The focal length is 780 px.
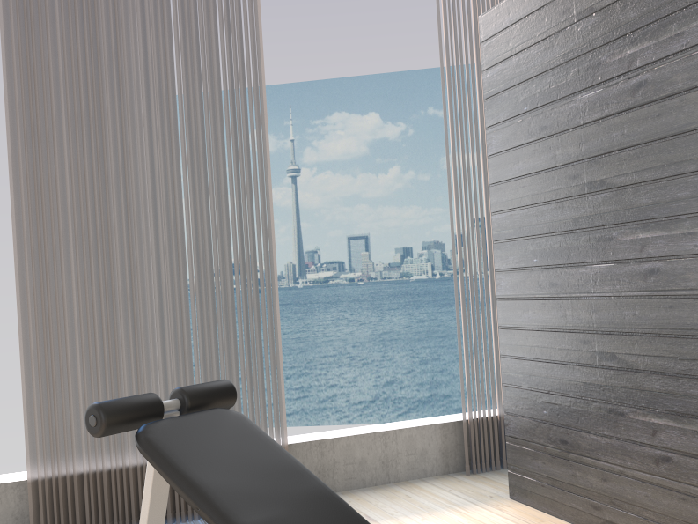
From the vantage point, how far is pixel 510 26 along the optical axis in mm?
3299

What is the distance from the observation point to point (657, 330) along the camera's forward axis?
8.50 feet

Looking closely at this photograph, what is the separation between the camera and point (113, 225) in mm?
3346

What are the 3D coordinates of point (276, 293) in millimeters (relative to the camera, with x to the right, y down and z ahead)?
(-333, 146, 3591)

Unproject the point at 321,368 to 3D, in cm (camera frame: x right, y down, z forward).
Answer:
(-117, 454, 3314)

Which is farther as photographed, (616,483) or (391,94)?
(391,94)

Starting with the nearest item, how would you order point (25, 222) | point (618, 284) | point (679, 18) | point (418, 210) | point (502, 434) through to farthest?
point (679, 18)
point (618, 284)
point (25, 222)
point (502, 434)
point (418, 210)

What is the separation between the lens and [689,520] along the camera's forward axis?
2.49 meters

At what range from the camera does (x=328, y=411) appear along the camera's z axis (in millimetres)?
33037

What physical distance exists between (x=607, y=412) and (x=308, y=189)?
30.9 metres

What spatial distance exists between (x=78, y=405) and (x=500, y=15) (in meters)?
2.43

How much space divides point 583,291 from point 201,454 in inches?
66.8

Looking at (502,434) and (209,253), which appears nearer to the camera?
(209,253)

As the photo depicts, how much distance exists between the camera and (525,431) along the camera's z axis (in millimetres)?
3307

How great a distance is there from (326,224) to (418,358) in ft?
22.6

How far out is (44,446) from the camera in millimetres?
3162

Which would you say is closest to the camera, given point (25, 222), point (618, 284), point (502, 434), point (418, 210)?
point (618, 284)

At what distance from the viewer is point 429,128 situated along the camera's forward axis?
32705 millimetres

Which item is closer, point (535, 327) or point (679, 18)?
point (679, 18)

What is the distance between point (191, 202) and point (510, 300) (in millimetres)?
1457

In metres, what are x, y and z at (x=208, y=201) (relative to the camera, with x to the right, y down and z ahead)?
(-0.63, -0.27, 3.51)

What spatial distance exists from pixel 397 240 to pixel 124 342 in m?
29.7

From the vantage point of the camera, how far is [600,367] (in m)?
2.86
